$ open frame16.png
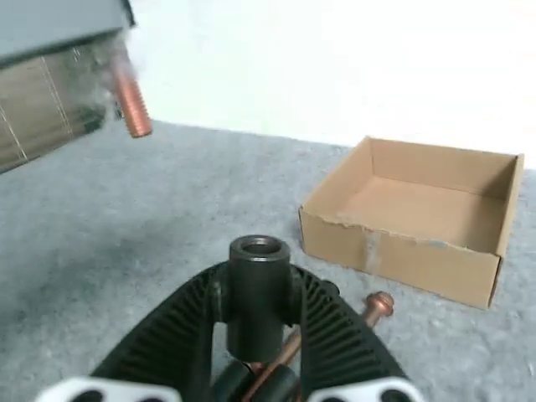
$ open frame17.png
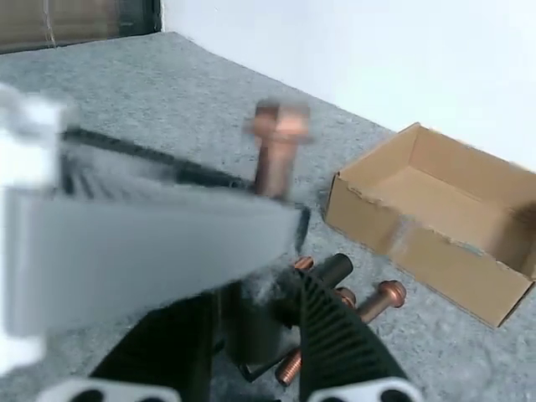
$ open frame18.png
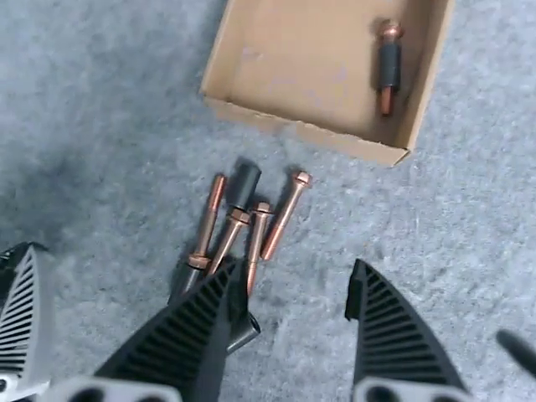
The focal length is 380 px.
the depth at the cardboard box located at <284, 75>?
31.3 cm or so.

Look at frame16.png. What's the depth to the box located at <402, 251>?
The depth is 27.8 cm.

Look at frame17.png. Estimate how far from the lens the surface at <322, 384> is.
Maybe 8.0 cm.

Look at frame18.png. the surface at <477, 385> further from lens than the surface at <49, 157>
Nope

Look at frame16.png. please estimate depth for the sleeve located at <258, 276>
It's roughly 10.8 cm from the lens.

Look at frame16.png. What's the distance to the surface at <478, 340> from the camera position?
About 24.9 cm from the camera.

